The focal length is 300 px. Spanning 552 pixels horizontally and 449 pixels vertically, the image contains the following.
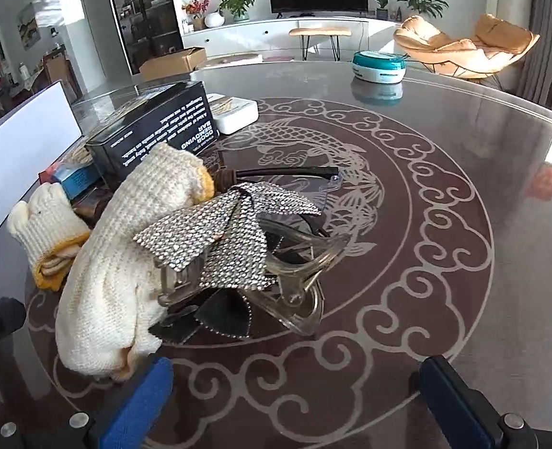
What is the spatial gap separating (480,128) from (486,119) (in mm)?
41

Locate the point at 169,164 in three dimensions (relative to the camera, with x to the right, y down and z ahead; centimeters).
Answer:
(-4.9, -2.8, 12.8)

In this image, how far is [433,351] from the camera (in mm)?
110

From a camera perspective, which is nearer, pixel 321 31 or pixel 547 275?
pixel 547 275

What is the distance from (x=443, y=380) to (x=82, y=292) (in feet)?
0.477

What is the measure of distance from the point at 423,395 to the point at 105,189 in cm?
28.2

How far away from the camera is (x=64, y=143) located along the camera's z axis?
33.7 cm

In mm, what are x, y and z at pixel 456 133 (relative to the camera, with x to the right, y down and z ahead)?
(178, -100, 249)

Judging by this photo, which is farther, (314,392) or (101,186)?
(101,186)

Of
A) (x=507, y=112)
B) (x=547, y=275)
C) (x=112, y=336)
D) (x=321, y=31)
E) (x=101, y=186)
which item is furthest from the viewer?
(x=321, y=31)

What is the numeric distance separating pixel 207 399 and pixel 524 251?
204mm

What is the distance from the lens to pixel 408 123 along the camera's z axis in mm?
262

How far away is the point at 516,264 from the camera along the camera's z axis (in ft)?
0.443

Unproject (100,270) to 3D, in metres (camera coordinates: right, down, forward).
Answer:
(-0.074, 0.016, 0.107)

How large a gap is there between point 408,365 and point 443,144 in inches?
8.17

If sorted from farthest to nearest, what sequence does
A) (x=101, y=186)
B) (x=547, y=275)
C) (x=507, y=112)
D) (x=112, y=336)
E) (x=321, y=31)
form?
(x=321, y=31) → (x=507, y=112) → (x=101, y=186) → (x=547, y=275) → (x=112, y=336)

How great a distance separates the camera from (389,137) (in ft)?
0.797

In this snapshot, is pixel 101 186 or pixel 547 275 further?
pixel 101 186

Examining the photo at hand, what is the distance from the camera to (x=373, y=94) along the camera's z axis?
32.2 centimetres

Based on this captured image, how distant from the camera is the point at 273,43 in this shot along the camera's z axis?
92.30 inches

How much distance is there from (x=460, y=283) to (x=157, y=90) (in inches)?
12.36

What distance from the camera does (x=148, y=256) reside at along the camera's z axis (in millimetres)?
116

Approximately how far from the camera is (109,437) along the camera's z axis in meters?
0.055
